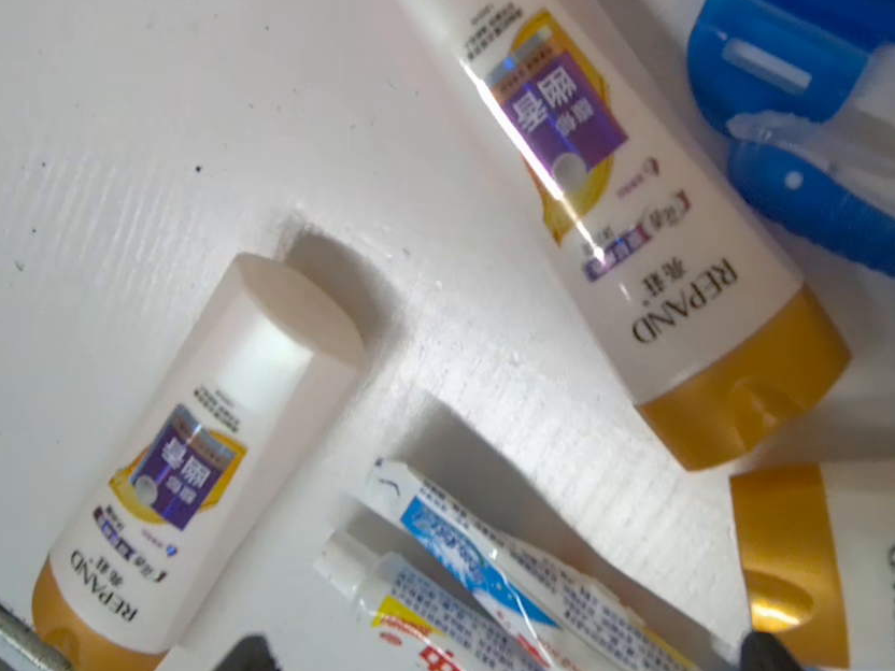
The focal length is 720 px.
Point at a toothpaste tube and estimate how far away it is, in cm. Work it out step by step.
Pixel: (566, 618)
Opposite edges: (527, 653), (592, 579)
Size in pixels = √((592 - 527)² + (653 - 579)²) = 98 px
Real size ≈ 2.2 cm
Depth = focal length · real size / size in pixels = 720 · 2.2 / 98 = 16.2 cm
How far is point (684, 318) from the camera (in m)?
0.142
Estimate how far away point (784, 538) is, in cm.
14.6
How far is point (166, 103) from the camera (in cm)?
18.9
